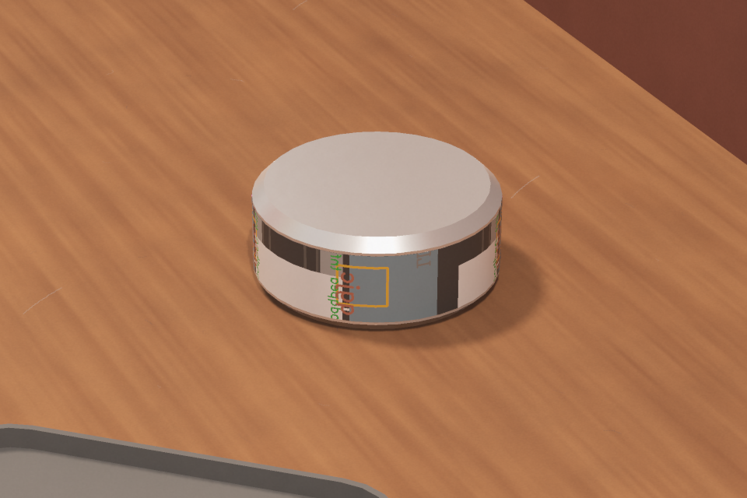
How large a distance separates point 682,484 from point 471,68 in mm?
299

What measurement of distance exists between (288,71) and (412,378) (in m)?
0.236

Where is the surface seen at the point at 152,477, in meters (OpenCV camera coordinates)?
(-0.067, 0.069, 0.794)

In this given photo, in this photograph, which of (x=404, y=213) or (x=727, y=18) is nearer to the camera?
(x=404, y=213)

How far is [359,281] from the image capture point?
863 mm

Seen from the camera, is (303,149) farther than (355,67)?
No

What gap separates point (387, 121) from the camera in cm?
101.2

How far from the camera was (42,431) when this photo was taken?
0.803 metres

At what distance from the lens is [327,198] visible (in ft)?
2.894

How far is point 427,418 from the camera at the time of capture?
2.718 feet

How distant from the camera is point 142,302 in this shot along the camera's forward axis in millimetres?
891

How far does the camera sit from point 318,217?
0.871 m

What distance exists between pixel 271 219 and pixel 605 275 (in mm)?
120

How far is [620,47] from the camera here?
1048 millimetres

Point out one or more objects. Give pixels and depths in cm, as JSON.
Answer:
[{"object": "can", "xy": [377, 229], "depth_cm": 86.3}]

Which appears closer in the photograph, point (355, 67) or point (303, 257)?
point (303, 257)

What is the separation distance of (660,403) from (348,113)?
23.1 cm

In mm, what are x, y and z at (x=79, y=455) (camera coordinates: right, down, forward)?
(-90, 63, 803)
